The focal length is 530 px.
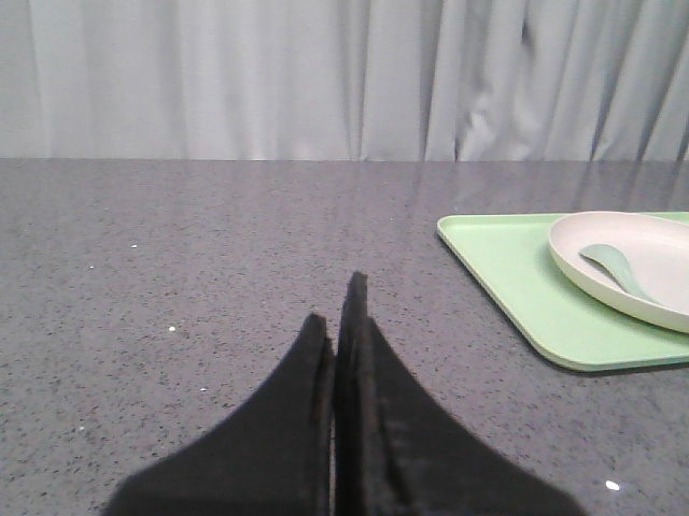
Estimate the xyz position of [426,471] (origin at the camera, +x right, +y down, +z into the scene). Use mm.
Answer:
(10, 28, 63)

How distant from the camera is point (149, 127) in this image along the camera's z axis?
0.747 meters

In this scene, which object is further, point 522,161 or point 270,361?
point 522,161

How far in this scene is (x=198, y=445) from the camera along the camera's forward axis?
67 millimetres

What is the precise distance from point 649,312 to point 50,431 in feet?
1.430

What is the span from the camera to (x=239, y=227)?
22.66 inches

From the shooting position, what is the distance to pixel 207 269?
48.9cm

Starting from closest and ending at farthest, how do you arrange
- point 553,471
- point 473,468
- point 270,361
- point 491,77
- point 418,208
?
point 473,468
point 553,471
point 270,361
point 418,208
point 491,77

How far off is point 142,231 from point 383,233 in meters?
0.255

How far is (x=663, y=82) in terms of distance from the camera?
2.910ft

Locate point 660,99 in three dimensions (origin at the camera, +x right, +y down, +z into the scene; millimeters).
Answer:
(534, -228, 902)

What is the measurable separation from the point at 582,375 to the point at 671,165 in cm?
72.1

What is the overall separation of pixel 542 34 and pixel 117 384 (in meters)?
0.761

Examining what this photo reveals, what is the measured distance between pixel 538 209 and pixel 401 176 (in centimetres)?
19.6

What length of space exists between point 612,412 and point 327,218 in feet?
1.159

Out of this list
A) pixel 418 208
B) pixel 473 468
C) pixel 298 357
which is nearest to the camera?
pixel 473 468

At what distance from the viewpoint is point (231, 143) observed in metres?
0.783

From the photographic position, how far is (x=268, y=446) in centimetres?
6.7

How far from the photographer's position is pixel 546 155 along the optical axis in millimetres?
907

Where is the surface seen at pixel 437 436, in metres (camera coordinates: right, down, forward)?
(0.013, 0.028, 0.072)

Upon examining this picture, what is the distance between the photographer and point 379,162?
2.734ft

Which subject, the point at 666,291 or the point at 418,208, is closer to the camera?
the point at 666,291

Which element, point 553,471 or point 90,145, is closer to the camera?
point 553,471
